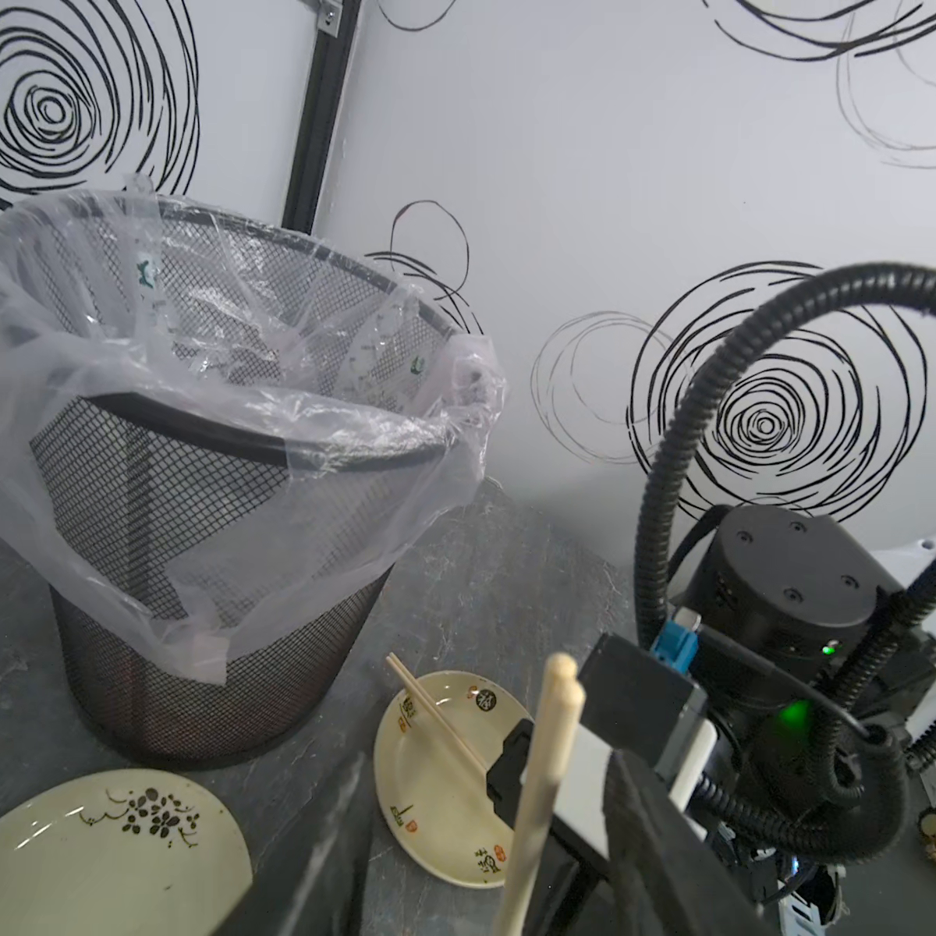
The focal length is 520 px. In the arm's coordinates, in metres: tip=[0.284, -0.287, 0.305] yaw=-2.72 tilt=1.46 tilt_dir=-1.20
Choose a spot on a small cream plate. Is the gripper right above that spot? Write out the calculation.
Small cream plate: pixel (119, 852)
Where the gripper would land: below the picture
Gap right in the picture ≈ -0.098 m
Gap up in the picture ≈ 0.084 m
Picture right, in the arm's axes = (cos(yaw), sin(yaw)) = (cos(-2.72), sin(-2.72)) = (-0.912, -0.409)
Picture up, in the arm's axes = (-sin(yaw), cos(yaw)) = (0.409, -0.912)
Move = gap right × picture right + gap up × picture up = -0.098 × (-0.912, -0.409) + 0.084 × (0.409, -0.912) = (0.124, -0.037) m
Goal = tip + move = (0.284, -0.287) + (0.124, -0.037) = (0.408, -0.324) m
Distance to move = √(0.124² + (-0.037)²) = 0.129 m
Lined up (within 0.02 m)? 0.129 ≥ 0.02, so no
